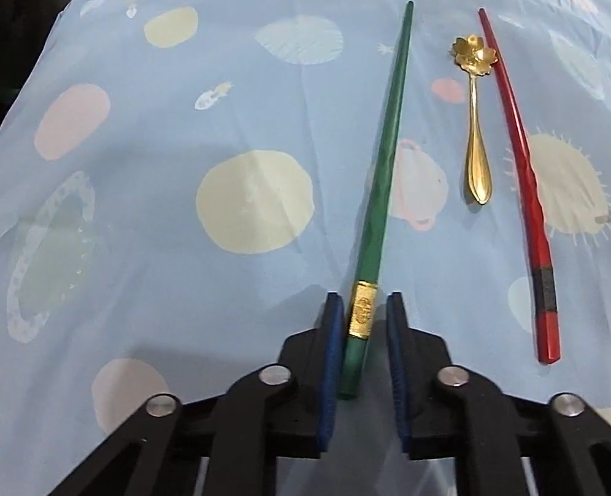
Of point (49, 284) and the red chopstick at (523, 187), the shallower in depth is point (49, 284).
The distance from the camera to the gold flower spoon at (475, 126) comes out to 166 mm.
The green chopstick at (386, 169) sits 153 mm from the camera.
The scene depth at the blue tablecloth at (130, 200) is 144 mm.
